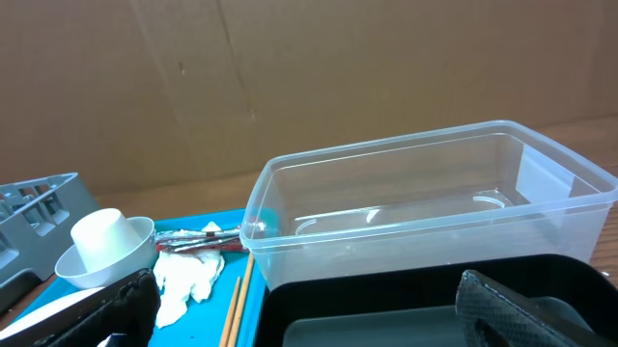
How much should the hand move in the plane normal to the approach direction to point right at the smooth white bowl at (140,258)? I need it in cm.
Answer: To center the smooth white bowl at (140,258) on the tool axis, the gripper moves 20.9cm to the left and 18.9cm down.
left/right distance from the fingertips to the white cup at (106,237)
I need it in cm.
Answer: 24.2cm to the left to line up with the white cup at (106,237).
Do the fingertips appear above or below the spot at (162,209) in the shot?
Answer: The fingertips appear below the spot at (162,209) in the shot.
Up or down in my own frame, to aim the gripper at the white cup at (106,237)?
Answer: In the tool frame, pointing straight at the white cup at (106,237) requires the gripper to move down.
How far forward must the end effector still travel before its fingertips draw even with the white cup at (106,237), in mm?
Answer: The white cup at (106,237): 235mm.
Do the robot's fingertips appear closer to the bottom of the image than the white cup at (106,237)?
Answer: Yes.
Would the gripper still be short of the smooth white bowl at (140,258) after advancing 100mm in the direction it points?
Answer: yes
